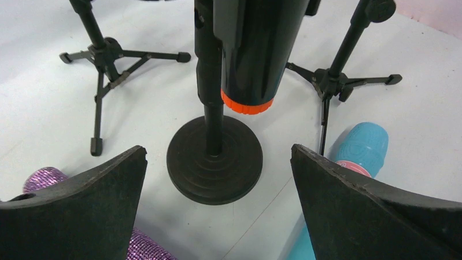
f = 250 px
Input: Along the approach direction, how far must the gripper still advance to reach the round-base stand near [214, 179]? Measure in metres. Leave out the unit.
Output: 0.040
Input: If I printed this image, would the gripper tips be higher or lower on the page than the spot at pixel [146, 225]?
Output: higher
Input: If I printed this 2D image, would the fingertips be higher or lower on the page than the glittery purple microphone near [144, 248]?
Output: higher
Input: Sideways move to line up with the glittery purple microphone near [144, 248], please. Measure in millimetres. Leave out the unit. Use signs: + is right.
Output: -62
